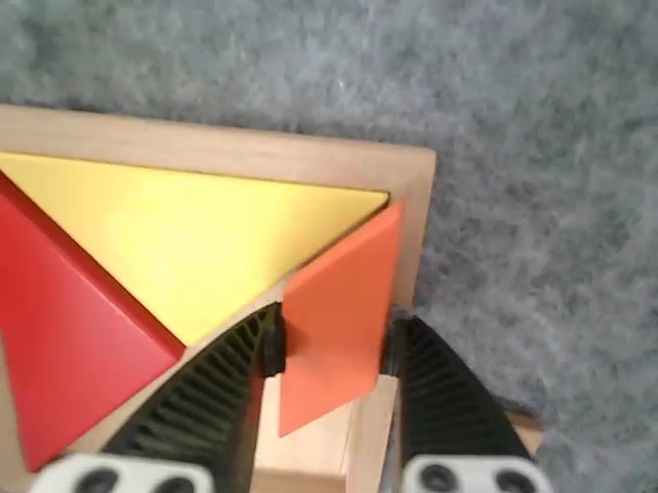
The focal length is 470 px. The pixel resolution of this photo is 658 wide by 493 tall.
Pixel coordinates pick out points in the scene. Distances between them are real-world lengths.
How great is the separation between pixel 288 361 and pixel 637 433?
119 millimetres

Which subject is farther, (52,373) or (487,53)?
(52,373)

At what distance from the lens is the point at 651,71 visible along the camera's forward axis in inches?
4.48

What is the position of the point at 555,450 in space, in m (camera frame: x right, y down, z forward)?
(0.076, 0.069, 0.155)

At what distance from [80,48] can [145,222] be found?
0.155 ft

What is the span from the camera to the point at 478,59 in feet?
0.379

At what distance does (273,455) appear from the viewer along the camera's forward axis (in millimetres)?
158

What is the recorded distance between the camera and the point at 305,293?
0.113m

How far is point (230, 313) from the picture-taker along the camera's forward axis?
0.452ft

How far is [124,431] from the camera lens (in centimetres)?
8.2

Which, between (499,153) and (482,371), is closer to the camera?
(499,153)

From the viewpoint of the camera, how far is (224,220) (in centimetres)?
12.7

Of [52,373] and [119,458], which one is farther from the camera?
[52,373]

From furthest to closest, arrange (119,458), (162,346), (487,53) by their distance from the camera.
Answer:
(162,346) > (487,53) > (119,458)

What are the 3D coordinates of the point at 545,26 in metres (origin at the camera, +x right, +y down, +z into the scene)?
(0.053, -0.051, 0.112)

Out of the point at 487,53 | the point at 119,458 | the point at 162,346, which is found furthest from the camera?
the point at 162,346

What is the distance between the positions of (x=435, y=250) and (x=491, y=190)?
2.2 centimetres

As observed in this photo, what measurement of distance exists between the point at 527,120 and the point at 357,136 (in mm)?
43

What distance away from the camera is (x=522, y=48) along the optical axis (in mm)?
114

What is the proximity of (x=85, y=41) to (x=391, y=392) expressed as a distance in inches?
5.04

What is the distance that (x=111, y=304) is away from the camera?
0.133 meters

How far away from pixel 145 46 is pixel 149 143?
24 millimetres

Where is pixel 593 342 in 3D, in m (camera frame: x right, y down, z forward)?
(0.080, 0.030, 0.140)
